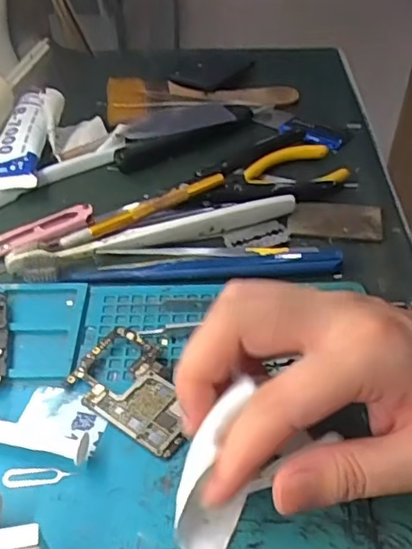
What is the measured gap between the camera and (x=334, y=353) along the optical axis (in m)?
0.20

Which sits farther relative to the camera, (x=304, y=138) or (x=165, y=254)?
(x=304, y=138)

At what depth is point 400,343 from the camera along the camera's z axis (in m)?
0.20

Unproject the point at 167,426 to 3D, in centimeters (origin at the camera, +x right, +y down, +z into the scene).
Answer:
(-1.7, 6.9, 25.3)

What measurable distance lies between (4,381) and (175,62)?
41.6cm

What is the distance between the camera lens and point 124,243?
34.6cm

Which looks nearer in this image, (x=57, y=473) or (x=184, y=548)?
(x=184, y=548)

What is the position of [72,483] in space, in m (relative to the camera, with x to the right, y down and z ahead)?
(-0.058, 0.090, 0.236)

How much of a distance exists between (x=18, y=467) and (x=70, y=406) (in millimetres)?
38

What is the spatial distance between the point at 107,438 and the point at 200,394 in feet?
0.22

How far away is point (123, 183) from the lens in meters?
0.43

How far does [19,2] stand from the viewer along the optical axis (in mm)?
573

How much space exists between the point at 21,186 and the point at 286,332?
0.24 meters

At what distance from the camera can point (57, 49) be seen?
0.61 meters

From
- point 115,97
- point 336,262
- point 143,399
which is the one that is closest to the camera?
point 143,399

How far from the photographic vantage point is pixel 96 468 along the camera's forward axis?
24.2cm

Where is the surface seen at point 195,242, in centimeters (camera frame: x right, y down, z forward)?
(-0.7, -1.9, 35.4)

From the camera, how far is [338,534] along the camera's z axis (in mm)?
218

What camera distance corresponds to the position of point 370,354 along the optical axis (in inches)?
7.68

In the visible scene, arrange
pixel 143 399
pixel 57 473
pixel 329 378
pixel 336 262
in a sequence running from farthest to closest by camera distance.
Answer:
pixel 336 262
pixel 143 399
pixel 57 473
pixel 329 378

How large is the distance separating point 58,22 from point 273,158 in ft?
0.99

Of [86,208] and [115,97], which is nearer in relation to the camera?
[86,208]

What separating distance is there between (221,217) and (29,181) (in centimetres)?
13.5
